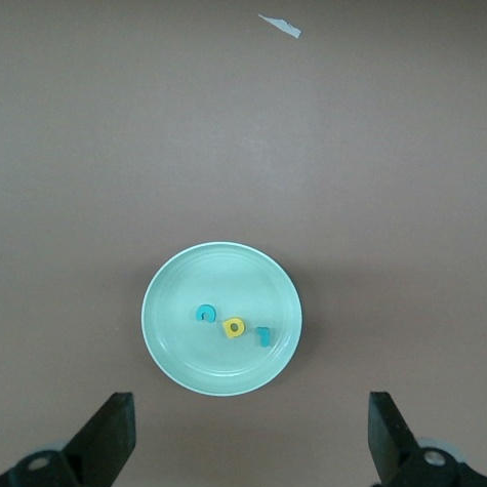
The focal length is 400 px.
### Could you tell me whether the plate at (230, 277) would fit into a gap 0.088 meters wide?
nope

